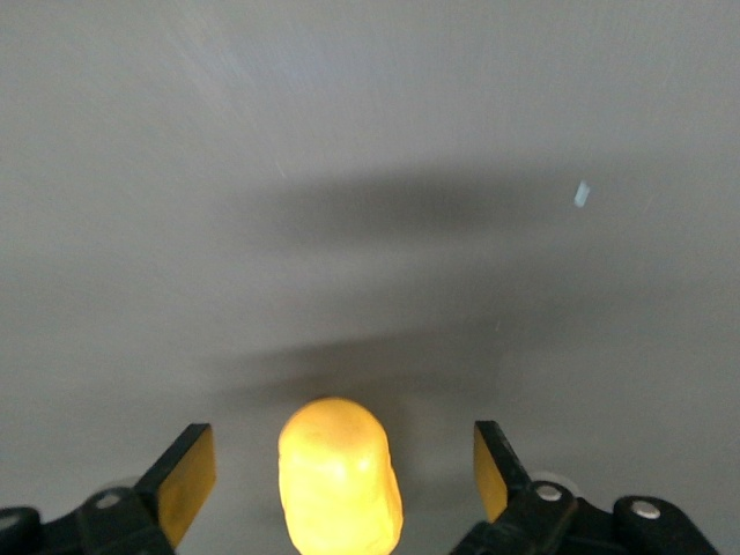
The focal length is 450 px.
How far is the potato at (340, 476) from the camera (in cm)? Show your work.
Real size: about 5.6 cm
Edge pixels: (279, 476), (396, 476)
Size in the image = 396 - 279 = 117 px
Distance = focal length * real size / size in the image = 450 * 5.6 / 117 = 21.5 cm
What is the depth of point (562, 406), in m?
0.25
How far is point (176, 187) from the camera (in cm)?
19.8
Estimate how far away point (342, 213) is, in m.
0.21
